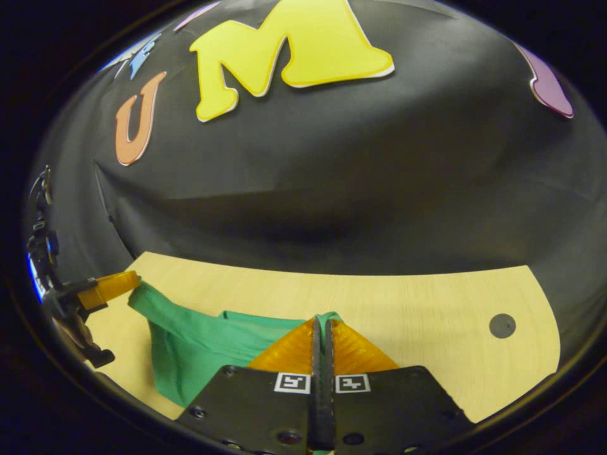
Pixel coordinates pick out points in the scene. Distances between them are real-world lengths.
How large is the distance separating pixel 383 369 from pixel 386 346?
6.30 inches

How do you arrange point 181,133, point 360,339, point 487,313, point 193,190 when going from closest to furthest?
point 360,339 < point 487,313 < point 181,133 < point 193,190

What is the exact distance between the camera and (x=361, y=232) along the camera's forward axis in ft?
1.096

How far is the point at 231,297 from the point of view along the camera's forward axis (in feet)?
1.046

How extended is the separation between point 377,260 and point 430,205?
148 millimetres

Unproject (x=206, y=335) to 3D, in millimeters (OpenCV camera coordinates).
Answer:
(-137, 161, 224)

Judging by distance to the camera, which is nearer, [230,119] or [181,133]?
[230,119]

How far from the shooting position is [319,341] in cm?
9.9

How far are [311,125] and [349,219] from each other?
174mm

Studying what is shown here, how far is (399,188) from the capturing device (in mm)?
270

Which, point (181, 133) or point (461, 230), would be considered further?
point (181, 133)

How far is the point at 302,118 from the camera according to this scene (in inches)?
9.98

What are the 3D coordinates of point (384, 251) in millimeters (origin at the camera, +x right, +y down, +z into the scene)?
(140, 46, 341)

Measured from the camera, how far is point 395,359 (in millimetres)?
172

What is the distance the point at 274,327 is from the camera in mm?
245

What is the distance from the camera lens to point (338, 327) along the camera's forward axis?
0.114 m

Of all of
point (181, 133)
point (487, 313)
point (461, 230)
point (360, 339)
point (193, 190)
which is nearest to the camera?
point (360, 339)

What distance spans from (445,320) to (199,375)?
1.111ft

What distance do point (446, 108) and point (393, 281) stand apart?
0.969ft

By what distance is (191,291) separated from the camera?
348 millimetres

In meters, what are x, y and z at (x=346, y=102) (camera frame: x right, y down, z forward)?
(0.051, -0.187, 0.221)

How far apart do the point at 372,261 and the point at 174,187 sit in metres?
0.468

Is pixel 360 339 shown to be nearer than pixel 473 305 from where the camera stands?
Yes
